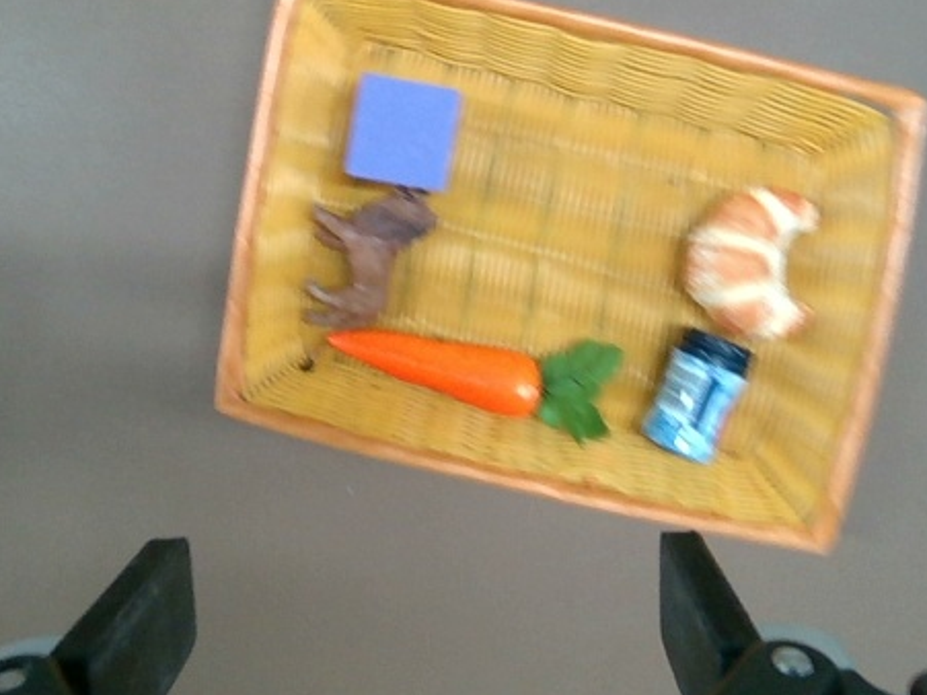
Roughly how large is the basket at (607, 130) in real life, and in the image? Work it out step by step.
Actual span ≈ 39.9 cm
Edges: (245, 183), (891, 328)
Span in pixels = √((891 − 245)² + (328 − 183)²) = 662 px
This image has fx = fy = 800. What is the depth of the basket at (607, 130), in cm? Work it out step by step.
Distance from the camera = focal length × actual span / span in pixels = 800 × 39.9 / 662 = 48.2 cm
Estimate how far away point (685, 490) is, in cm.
50.6
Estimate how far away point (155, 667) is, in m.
0.131
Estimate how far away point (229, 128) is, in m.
0.536
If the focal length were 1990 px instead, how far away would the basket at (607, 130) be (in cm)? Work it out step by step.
Distance from the camera = focal length × actual span / span in pixels = 1990 × 39.9 / 662 = 119.9 cm
